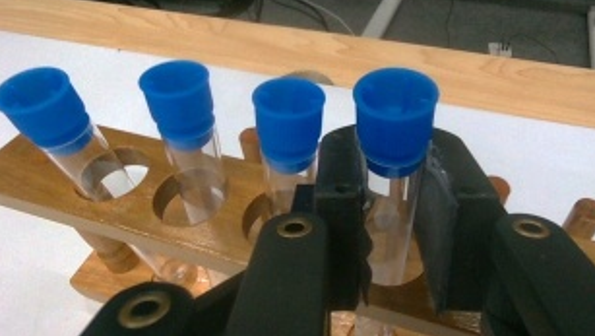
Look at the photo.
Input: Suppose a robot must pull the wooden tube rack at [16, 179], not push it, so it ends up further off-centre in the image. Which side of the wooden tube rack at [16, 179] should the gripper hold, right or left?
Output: left
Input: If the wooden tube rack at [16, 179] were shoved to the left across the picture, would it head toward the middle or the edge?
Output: the edge
